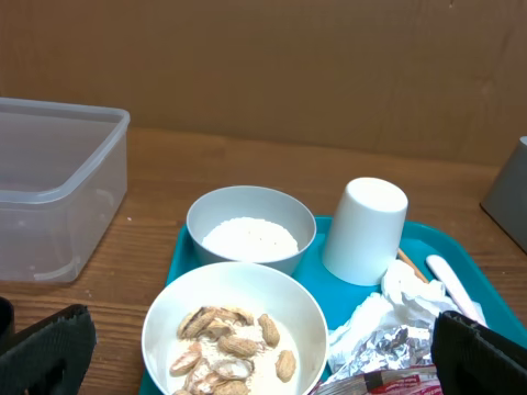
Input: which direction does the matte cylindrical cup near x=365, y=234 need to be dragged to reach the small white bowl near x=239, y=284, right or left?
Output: left
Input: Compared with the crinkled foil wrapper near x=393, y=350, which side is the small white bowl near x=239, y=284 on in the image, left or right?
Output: left
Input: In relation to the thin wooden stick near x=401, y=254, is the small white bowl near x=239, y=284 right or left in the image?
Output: left
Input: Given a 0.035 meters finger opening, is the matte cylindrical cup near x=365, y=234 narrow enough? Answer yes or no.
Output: no
